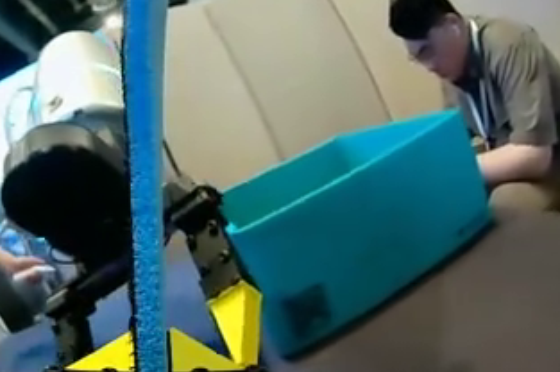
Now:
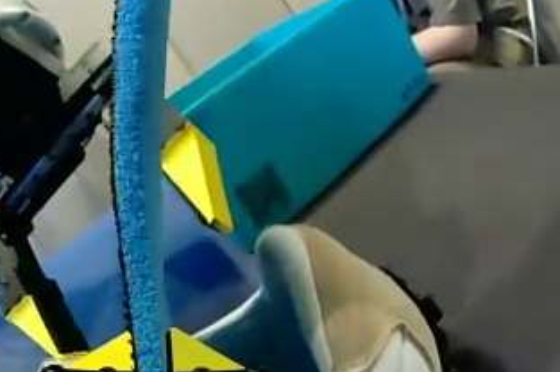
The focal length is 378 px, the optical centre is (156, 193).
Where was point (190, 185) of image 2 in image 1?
[231, 334]
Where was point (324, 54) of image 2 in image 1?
[394, 186]
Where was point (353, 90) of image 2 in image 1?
[413, 223]
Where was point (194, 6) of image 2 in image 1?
[288, 77]
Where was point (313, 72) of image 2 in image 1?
[380, 203]
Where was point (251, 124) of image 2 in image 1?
[311, 245]
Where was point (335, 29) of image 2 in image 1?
[409, 162]
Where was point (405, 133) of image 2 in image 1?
[452, 271]
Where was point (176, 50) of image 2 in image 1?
[264, 119]
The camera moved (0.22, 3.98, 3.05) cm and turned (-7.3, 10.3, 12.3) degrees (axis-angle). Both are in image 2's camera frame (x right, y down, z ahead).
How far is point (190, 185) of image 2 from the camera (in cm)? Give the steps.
In image 1: (231, 334)
Lens distortion: too large to triangulate
Depth by eye ≈ 13.8 cm
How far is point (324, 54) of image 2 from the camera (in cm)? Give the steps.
In image 1: (394, 186)
Lens distortion: too large to triangulate
Depth by eye ≈ 31.4 cm
